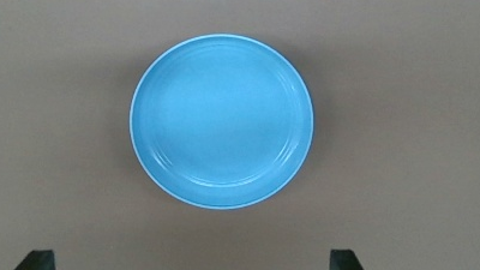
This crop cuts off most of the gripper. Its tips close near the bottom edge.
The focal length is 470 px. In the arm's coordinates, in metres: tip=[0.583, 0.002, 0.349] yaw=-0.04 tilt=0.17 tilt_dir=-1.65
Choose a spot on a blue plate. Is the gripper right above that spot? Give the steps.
Blue plate: at (221, 118)
Going straight down, the gripper lands at: (215, 60)
Gap right in the image ~ 0.006 m
Gap up in the image ~ -0.066 m
Image right, in the arm's axes = (cos(yaw), sin(yaw)) = (cos(-0.04), sin(-0.04)) = (0.999, -0.040)
Image up, in the arm's axes = (-sin(yaw), cos(yaw)) = (0.040, 0.999)
Move = gap right * image right + gap up * image up = 0.006 * (0.999, -0.040) + (-0.066) * (0.040, 0.999) = (0.003, -0.066) m
Goal = tip + move = (0.583, 0.002) + (0.003, -0.066) = (0.586, -0.064) m
Length of the move = sqrt(0.003**2 + (-0.066)**2) = 0.066 m
Lined up (within 0.02 m)? 0.066 >= 0.02, so no
